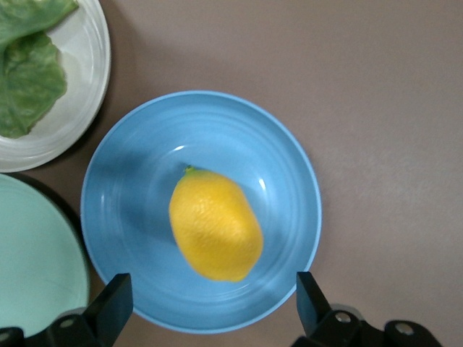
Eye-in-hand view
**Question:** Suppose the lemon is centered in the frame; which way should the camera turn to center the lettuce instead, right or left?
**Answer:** Left.

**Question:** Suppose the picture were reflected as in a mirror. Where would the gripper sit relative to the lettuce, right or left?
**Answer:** Left.

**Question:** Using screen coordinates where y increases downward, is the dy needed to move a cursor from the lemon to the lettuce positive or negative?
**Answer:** Negative.

